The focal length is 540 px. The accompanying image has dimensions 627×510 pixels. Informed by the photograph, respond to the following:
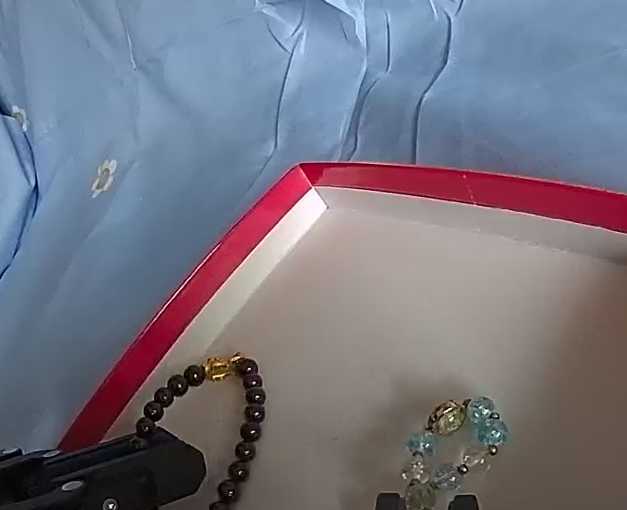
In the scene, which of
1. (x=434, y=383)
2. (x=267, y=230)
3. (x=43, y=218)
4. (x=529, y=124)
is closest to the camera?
(x=434, y=383)

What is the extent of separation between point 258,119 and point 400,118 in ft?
0.506

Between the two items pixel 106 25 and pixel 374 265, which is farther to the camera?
pixel 106 25

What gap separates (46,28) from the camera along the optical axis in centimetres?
57.0

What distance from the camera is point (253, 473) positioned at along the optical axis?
17.1cm

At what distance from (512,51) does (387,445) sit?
0.228m

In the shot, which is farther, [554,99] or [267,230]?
[267,230]

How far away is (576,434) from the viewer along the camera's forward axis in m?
0.121

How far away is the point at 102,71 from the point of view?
0.542m

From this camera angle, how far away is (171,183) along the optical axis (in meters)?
0.439

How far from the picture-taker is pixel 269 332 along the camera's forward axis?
219mm

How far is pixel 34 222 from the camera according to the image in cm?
66.3

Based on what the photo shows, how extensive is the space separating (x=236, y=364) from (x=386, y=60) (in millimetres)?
240

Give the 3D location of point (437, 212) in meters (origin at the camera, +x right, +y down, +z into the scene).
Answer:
(0.047, -0.017, 0.205)

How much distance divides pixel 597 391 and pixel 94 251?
0.413 metres

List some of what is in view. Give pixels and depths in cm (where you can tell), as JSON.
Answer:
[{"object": "shallow red box", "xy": [544, 187], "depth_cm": 15.9}, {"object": "pale crystal bracelet", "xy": [464, 428]}, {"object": "black bead bracelet", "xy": [252, 417]}]

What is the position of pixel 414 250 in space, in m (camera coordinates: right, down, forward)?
(0.039, -0.002, 0.206)

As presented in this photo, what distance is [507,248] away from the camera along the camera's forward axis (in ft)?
0.593
